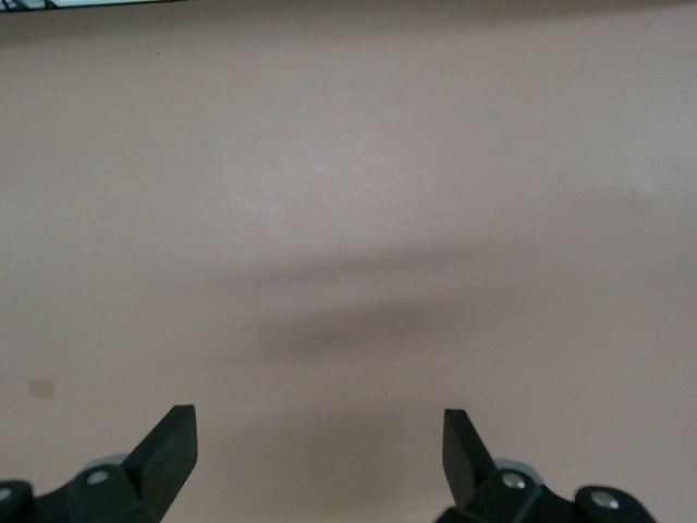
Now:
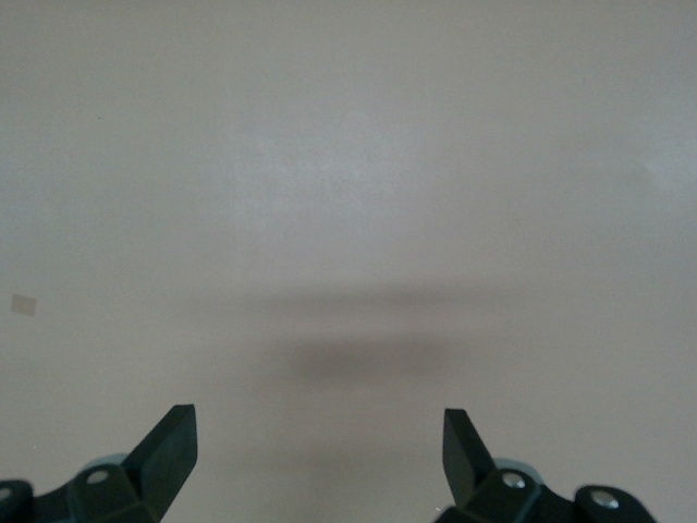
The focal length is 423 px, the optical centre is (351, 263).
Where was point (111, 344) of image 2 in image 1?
[134, 418]
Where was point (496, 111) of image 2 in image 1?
[495, 154]
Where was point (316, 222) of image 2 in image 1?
[328, 279]
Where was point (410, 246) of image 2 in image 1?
[422, 294]
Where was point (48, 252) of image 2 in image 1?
[62, 333]
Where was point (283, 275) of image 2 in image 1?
[300, 333]
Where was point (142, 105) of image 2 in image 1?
[142, 179]
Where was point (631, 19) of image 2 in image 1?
[619, 52]
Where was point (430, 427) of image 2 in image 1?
hidden
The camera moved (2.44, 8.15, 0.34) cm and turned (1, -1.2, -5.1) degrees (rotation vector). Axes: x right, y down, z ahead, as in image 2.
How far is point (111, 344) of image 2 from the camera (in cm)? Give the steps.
Same point in image 1: (134, 418)
Lens distortion: small
With the camera's turn undone = (134, 418) rotated by (-1, 1.2, 5.1) degrees = (131, 405)
Disparity in y = 405 - 344 = 61 px
Pixels from centre = 405 - 263 = 142 px
Depth = (focal length * move down - pixels from centre * move ahead) / disparity = (423 * 8.15 - 142 * 0.34) / 61 = (3447.45 - 48.28) / 61 = 3399.17 / 61 = 55.7 cm
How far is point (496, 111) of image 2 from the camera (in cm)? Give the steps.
Same point in image 1: (495, 154)
Lens distortion: small
With the camera's turn undone = (495, 154) rotated by (-1, 1.2, 5.1) degrees = (513, 175)
Disparity in y = 175 - 111 = 64 px
Pixels from centre = 175 - 263 = -88 px
Depth = (focal length * move down - pixels from centre * move ahead) / disparity = (423 * 8.15 - (-88) * 0.34) / 64 = (3447.45 - (-29.92)) / 64 = 3477.37 / 64 = 54.3 cm
